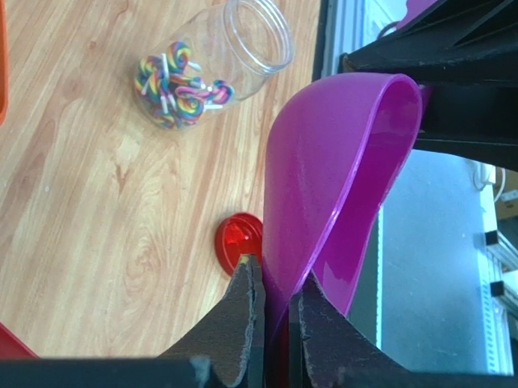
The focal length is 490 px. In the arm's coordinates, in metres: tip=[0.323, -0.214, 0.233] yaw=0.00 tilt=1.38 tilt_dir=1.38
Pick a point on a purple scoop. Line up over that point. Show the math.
Purple scoop: pixel (315, 183)
Going straight down, the gripper lands at: (17, 348)
Error right in the picture ≈ -0.017 m, after correcting for the viewing angle (in raw pixels, the point is right of the landing spot)
Error up in the picture ≈ 0.014 m
Picture right, in the arm's axes = (cos(yaw), sin(yaw)) = (cos(0.00), sin(0.00)) = (1.000, 0.000)
Picture up, in the arm's axes = (-sin(yaw), cos(yaw)) = (0.000, 1.000)
Move = error right × picture right + error up × picture up = -0.017 × (1.000, 0.000) + 0.014 × (0.000, 1.000) = (-0.017, 0.014) m
Goal = tip + move = (0.323, -0.214) + (-0.017, 0.014) = (0.306, -0.200) m
Distance to move = √((-0.017)² + 0.014²) = 0.022 m
Lined up before moving (within 0.02 m)? 0.022 ≥ 0.02, so no
